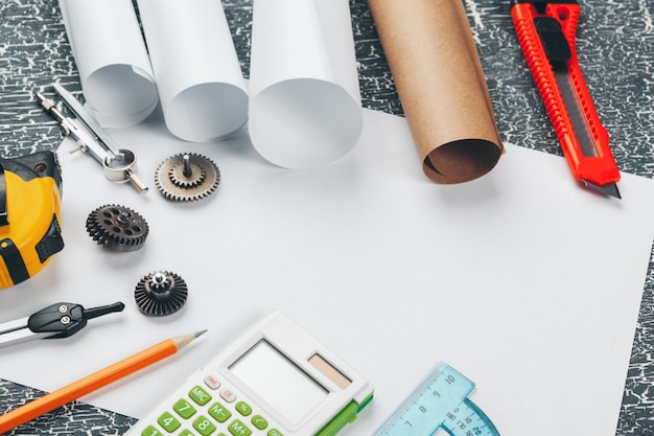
Question: Can you estimate how far the white drafting compass at pixel [94, 139] is from the metal gear at pixel [187, 177]? A rough figure will do.
Answer: ~6 centimeters

Question: For this image, determine the depth of the white paper roll opening at pixel [304, 122]. A rough figure will do.
Answer: Maybe 67 centimeters.

Question: How far into the scene is the white drafting compass at pixel [94, 139], counting from the camera? A rough figure will do.
Answer: About 67 centimeters from the camera.

Question: How far is the cardboard tube opening at pixel [461, 160] from where the picture was taken? A rough figure will do.
Answer: Approximately 67 centimeters.

Question: Distance of the black cog wheel at pixel [117, 228] from camera < 40 centimeters?
Answer: nope

Question: Not the pixel distance, the real one: how far is the white paper roll opening at pixel [304, 122] from the calculator screen at pixel [279, 381]? A rough figure will do.
Answer: Looks like 16 centimeters.

Question: How far into the scene is the calculator screen at pixel [279, 381], counting from the camera? A rough figure will do.
Answer: About 58 centimeters from the camera.

Question: how far away is the metal gear at pixel [187, 177] from the camera in this shot
A rough figure will do.
Answer: Depth: 66 centimeters.

